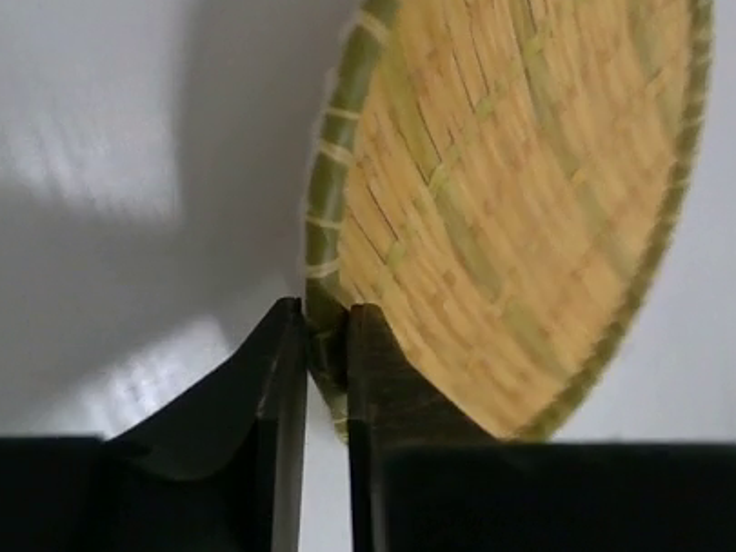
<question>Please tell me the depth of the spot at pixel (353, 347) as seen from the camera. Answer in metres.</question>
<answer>About 0.115 m.</answer>
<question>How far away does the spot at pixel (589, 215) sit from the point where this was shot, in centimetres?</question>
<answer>About 22.2 cm.</answer>
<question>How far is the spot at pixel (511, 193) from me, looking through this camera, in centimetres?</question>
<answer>About 19.3 cm.</answer>
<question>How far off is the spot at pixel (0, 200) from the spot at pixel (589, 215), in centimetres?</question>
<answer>About 16.9 cm.</answer>
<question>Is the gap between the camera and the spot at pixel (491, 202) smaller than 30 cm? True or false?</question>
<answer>True.</answer>
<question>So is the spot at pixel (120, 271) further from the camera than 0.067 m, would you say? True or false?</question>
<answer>True.</answer>
